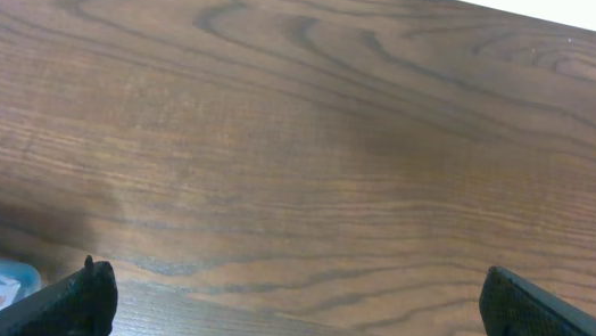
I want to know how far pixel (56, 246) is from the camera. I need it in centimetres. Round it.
31 cm
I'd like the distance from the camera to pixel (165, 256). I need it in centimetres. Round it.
31 cm
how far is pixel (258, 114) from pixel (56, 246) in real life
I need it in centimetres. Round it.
21 cm
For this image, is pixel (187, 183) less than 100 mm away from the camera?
nope
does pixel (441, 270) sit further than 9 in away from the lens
yep
